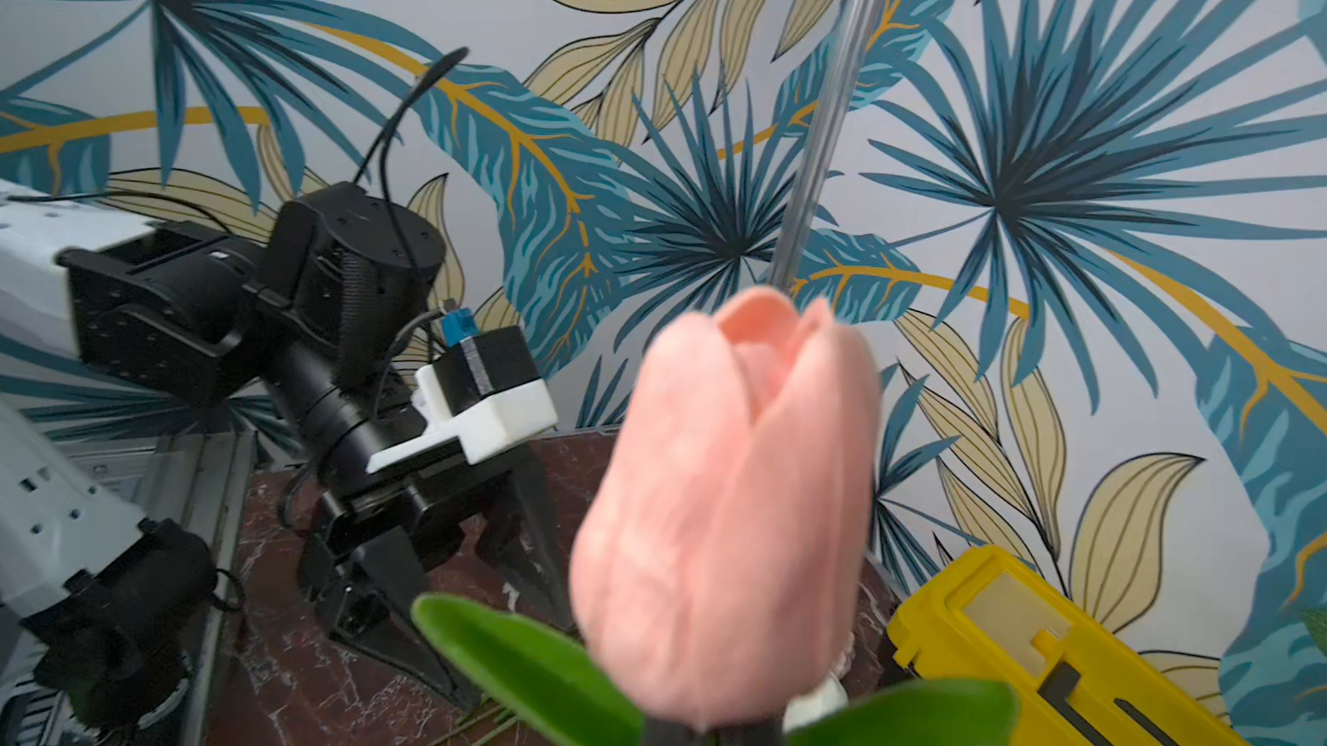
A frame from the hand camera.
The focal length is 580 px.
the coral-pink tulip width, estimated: 0.031 meters.
